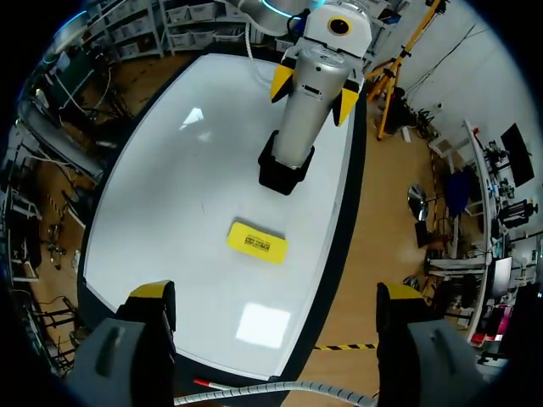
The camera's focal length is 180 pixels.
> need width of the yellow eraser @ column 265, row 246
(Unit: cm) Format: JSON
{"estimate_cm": 4.5}
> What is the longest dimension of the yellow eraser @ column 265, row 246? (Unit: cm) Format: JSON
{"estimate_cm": 11.0}
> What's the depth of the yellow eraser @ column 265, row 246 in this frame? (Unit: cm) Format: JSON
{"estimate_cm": 31.8}
